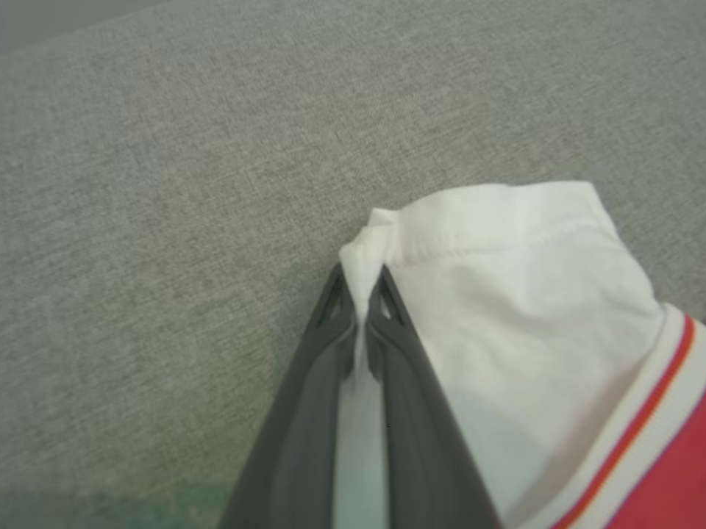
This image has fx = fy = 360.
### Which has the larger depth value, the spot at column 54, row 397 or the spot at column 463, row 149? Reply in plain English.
That's the spot at column 463, row 149.

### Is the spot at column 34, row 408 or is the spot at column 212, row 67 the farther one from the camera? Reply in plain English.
the spot at column 212, row 67

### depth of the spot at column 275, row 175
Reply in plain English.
Depth: 108 mm.

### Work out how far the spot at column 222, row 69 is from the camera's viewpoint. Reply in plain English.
120 mm from the camera.

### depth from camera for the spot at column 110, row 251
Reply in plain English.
The spot at column 110, row 251 sits about 97 mm away.

